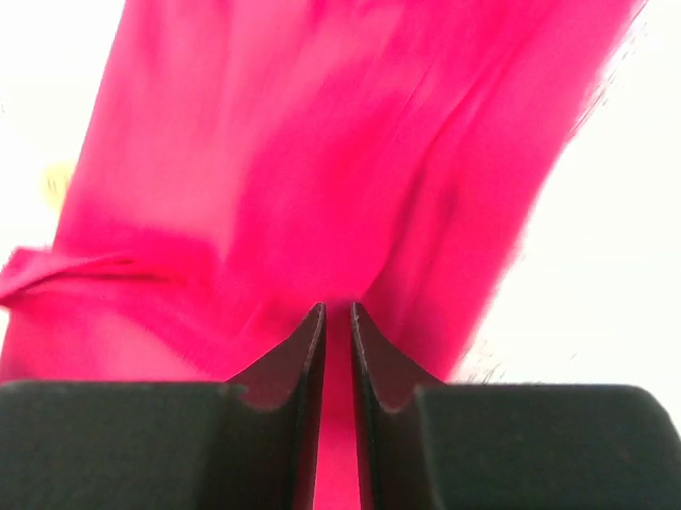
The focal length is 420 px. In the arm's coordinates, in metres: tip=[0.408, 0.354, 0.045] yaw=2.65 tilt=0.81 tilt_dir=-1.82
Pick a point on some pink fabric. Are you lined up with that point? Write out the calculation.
Pink fabric: pixel (319, 159)
Going straight down, the gripper lands at: (346, 306)
Offset right in the picture ~ -0.010 m
Offset up in the picture ~ 0.056 m
Picture right, in the arm's axes = (cos(yaw), sin(yaw)) = (cos(2.65), sin(2.65)) = (-0.882, 0.472)
Picture up, in the arm's axes = (-sin(yaw), cos(yaw)) = (-0.472, -0.882)
Move = offset right * picture right + offset up * picture up = -0.010 * (-0.882, 0.472) + 0.056 * (-0.472, -0.882) = (-0.018, -0.054) m
Target = tip + move = (0.408, 0.354) + (-0.018, -0.054) = (0.390, 0.300) m
Distance to move = sqrt((-0.018)**2 + (-0.054)**2) = 0.057 m
Lined up (within 0.02 m)? 0.057 >= 0.02, so no
